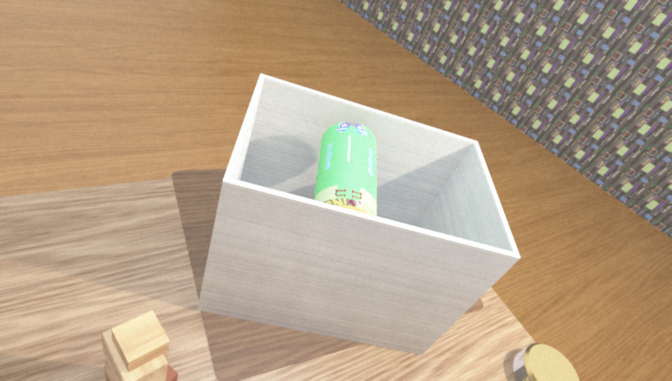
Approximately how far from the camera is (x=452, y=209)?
22.79 inches

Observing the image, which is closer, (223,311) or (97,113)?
(223,311)

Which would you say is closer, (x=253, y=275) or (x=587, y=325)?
(x=253, y=275)

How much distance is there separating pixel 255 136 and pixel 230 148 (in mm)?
1327

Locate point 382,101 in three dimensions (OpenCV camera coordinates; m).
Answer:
(0.288, -0.548, 2.606)

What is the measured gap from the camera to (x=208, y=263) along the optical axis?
1.463 ft

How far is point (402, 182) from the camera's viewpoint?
0.617 m

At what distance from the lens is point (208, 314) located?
509 millimetres

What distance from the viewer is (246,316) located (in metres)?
0.514

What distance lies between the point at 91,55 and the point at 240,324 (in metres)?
1.980

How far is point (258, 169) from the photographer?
23.99 inches

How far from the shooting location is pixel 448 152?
578 millimetres

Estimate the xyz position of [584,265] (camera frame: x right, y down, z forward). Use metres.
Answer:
(1.230, 0.371, 2.078)

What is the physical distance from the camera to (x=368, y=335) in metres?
0.535

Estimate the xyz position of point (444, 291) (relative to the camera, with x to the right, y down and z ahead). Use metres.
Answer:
(0.121, 0.112, 0.466)

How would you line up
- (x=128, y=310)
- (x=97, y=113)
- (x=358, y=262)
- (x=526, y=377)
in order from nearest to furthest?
(x=358, y=262), (x=128, y=310), (x=526, y=377), (x=97, y=113)

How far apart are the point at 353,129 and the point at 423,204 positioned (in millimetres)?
206

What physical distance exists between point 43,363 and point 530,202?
236.1 centimetres

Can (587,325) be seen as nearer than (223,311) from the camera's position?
No

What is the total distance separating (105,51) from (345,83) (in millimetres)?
1320

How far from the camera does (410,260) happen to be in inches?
16.99

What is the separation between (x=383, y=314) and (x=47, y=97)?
1.802m

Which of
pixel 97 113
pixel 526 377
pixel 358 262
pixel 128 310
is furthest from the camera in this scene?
pixel 97 113
